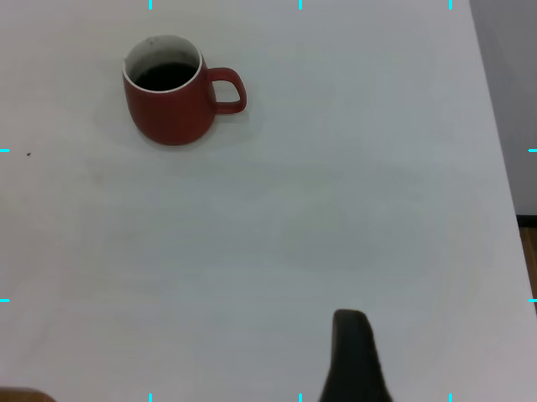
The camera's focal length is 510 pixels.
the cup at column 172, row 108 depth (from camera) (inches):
21
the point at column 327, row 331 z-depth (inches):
19
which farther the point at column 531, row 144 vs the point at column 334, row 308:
point at column 531, row 144
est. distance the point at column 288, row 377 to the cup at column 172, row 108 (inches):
11
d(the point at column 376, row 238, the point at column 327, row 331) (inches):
4
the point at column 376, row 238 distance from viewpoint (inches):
21
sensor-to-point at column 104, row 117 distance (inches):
23
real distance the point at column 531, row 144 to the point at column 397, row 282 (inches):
27
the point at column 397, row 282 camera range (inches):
20
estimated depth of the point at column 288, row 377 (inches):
18
